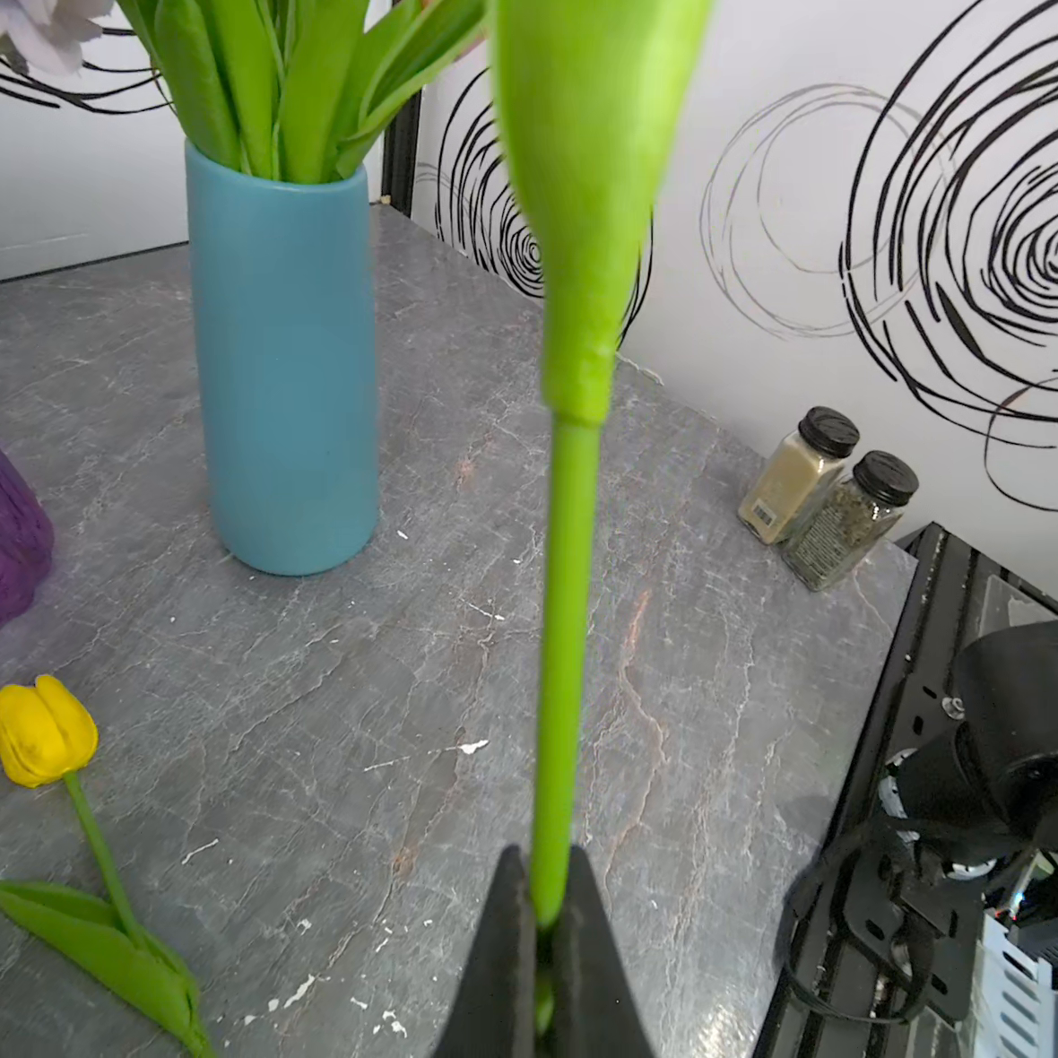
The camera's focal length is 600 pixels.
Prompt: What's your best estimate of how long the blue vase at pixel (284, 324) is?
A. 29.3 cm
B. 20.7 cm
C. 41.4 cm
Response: B

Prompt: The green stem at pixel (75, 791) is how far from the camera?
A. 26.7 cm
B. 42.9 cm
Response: A

